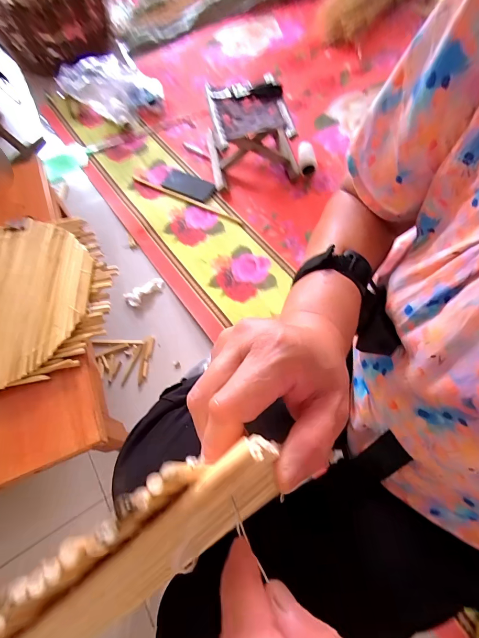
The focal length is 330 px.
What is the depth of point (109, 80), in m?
1.026
